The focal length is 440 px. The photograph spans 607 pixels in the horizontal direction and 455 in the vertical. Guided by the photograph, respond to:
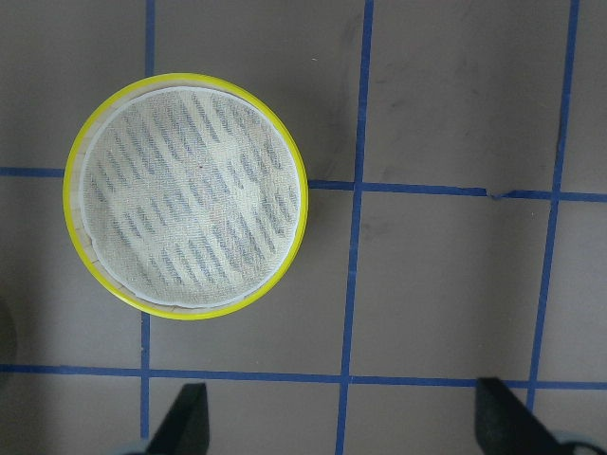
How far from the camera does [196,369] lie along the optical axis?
0.536 meters

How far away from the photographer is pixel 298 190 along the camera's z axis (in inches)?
16.26

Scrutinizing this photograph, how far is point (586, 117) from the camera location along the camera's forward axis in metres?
0.513

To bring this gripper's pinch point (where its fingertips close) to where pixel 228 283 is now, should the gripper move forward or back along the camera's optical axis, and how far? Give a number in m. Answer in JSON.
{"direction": "forward", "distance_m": 0.273}

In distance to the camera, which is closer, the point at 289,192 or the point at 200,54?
the point at 289,192

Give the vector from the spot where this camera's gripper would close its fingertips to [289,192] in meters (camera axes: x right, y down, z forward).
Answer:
(-0.029, -0.091, 0.262)

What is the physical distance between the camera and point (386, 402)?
0.549 metres

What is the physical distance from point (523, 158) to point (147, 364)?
514 mm

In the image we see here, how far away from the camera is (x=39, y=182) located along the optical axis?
503mm

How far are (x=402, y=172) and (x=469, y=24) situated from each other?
182 millimetres

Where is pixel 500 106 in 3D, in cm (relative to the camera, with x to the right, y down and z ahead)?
(22.2, -13.7, 50.8)

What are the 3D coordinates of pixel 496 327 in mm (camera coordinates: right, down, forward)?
(232, 127, 541)

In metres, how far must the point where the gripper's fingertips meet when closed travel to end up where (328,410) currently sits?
0.426

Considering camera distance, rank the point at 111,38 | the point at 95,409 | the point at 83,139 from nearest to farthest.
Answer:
the point at 83,139, the point at 111,38, the point at 95,409

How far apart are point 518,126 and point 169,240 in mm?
411

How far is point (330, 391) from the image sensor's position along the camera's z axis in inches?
21.47

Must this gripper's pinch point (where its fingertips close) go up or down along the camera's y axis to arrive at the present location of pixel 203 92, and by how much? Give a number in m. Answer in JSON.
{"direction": "up", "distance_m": 0.182}

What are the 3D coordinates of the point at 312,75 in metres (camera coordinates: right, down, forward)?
(0.004, -0.170, 0.498)

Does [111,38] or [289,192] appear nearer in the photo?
[289,192]

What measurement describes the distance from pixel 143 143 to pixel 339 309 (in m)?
0.289

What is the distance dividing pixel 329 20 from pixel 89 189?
12.29 inches

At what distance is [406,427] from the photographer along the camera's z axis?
55.4 centimetres

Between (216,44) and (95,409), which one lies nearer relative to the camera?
(216,44)

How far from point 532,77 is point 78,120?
524 mm

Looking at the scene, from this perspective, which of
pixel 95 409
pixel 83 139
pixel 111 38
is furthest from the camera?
pixel 95 409

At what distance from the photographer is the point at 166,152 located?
0.420 m

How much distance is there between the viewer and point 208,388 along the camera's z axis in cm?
54.0
